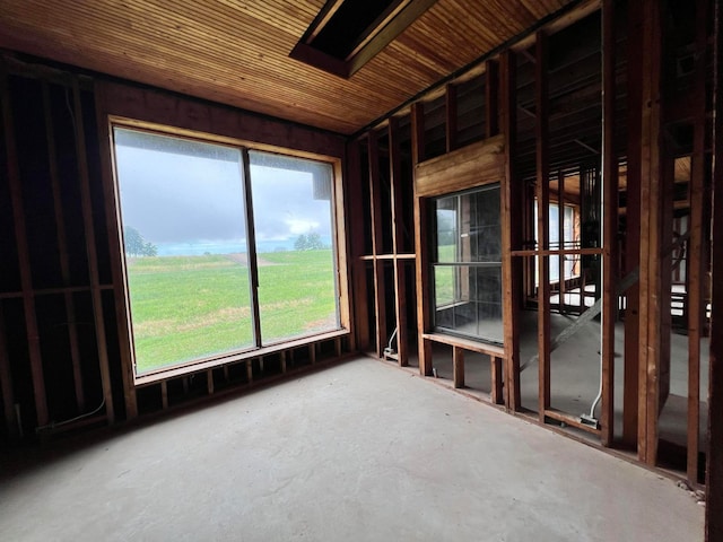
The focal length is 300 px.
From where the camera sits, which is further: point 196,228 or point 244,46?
point 196,228

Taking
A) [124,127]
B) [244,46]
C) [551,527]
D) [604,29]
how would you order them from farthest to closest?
[124,127]
[244,46]
[604,29]
[551,527]

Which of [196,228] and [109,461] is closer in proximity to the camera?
[109,461]

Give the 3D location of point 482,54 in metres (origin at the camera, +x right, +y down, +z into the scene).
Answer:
(1.12, -2.00, 2.73)

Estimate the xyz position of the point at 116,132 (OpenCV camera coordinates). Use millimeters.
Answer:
(-2515, -1423, 3041)

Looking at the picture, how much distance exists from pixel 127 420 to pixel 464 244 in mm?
3903

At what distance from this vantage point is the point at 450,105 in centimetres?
313

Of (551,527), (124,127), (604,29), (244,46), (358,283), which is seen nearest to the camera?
(551,527)

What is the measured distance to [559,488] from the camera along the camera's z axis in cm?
189

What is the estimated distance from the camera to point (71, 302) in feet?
9.11

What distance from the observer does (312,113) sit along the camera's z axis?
380 centimetres

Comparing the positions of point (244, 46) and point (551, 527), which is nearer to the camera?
point (551, 527)

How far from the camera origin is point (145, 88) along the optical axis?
3.01m

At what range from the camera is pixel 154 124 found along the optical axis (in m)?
3.10

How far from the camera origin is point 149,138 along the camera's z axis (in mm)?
3227

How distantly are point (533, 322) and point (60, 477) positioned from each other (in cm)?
722

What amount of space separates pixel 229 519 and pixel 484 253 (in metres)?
2.97

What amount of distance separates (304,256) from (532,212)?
6734mm

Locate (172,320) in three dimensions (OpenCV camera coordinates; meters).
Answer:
(-2.15, 0.56, 3.37)

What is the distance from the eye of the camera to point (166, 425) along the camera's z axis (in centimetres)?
287

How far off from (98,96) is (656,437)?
534 centimetres

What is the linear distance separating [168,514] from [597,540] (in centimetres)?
242

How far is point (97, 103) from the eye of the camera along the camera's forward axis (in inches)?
110
